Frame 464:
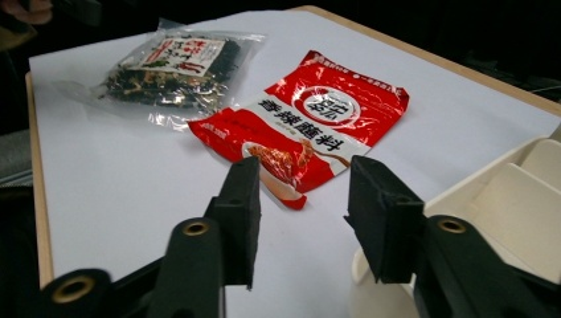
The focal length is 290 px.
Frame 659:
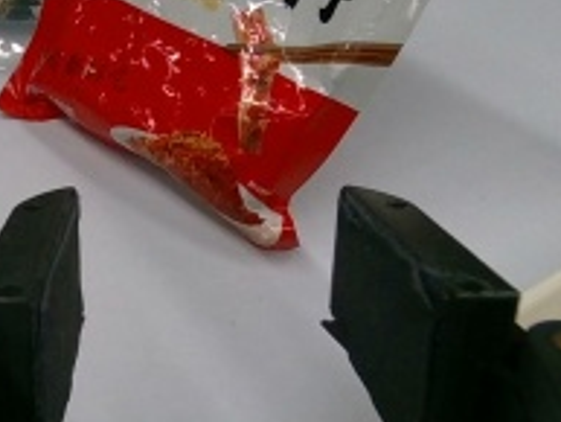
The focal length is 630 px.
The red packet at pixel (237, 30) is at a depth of 21.6cm.
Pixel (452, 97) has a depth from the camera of 30.2cm.
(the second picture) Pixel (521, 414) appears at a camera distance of 7.4cm.
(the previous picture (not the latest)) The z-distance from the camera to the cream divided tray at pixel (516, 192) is 18.9cm.
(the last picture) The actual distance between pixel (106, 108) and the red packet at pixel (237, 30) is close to 5.7cm.
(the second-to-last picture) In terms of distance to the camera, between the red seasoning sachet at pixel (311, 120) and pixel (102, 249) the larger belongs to the red seasoning sachet at pixel (311, 120).
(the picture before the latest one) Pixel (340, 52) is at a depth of 46.4cm.
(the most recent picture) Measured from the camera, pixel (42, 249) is 8.0cm away.
